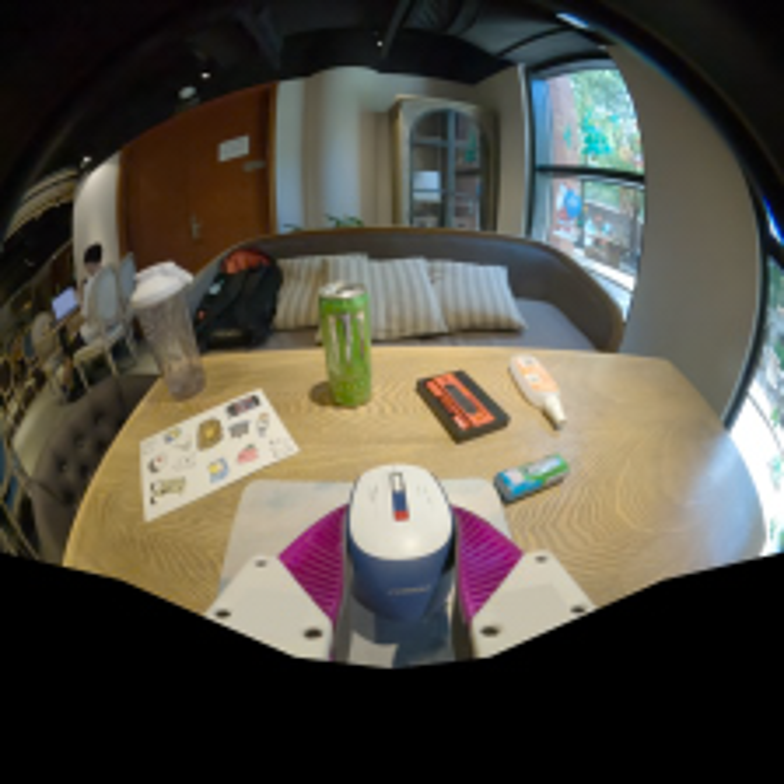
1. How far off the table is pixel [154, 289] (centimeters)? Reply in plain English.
It's 19.2 centimeters up.
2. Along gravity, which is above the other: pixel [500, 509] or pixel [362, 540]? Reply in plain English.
It's pixel [362, 540].
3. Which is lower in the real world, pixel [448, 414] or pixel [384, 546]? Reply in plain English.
Pixel [448, 414] is lower.
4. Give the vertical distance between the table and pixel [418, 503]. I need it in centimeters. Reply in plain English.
Its height is 14.4 centimeters.
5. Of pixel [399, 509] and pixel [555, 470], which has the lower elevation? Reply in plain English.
It's pixel [555, 470].
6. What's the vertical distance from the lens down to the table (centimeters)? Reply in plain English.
It's 25.9 centimeters up.
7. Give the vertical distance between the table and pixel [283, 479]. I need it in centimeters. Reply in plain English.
It's 0.0 centimeters up.
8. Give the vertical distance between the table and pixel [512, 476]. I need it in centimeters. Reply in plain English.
It's 2.2 centimeters up.
